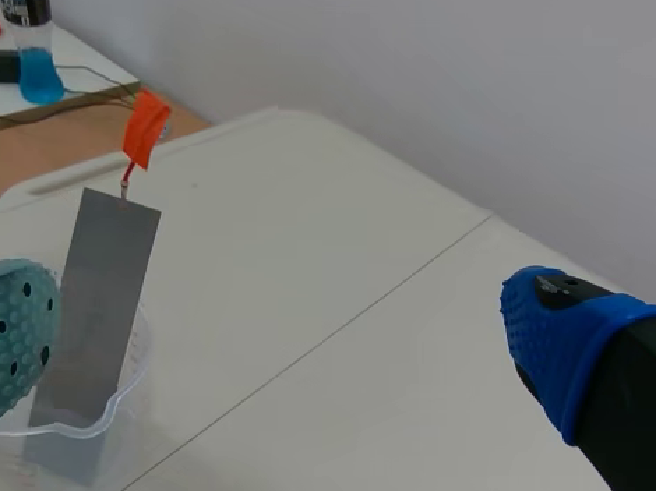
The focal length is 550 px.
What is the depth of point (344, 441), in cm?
34.0
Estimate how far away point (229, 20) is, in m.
0.850
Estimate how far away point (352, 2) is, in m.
0.695
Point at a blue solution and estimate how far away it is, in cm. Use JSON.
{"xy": [41, 87], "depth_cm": 93.6}
